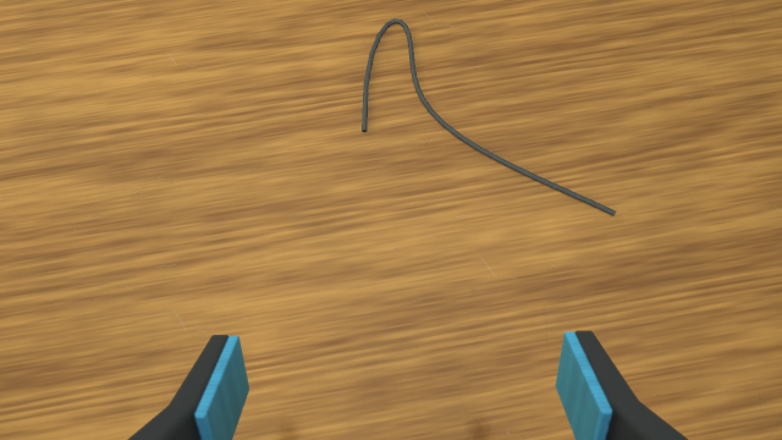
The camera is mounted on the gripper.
Per the end effector's camera, does it need to go up or down to point at pixel (653,38)?
Answer: up
Say whether the arm needs to shift left or right to align with pixel (27,251).
Answer: left
Does aligning the hand with pixel (524,279) involve moving right? Yes or no?
Answer: yes
